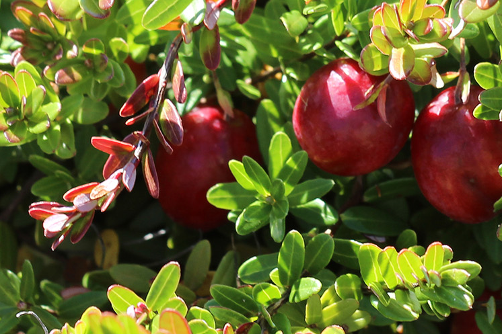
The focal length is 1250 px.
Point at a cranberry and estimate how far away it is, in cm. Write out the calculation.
Pixel: (461, 157)
Opposite edges: (449, 89), (474, 223)
Size in the image = sqrt((474 - 449)^2 + (223 - 89)^2) = 136 px
Actual size: about 1.9 cm
Depth = focal length * actual size / size in the image = 1250 * 1.9 / 136 = 17.5 cm
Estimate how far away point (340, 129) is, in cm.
17.1
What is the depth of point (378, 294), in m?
0.168
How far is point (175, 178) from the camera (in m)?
0.184
